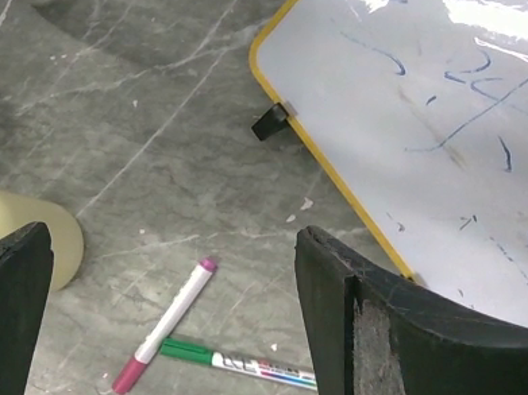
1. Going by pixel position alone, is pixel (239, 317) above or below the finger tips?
below
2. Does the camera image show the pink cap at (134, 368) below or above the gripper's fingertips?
below
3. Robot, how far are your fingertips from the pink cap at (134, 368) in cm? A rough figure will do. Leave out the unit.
29
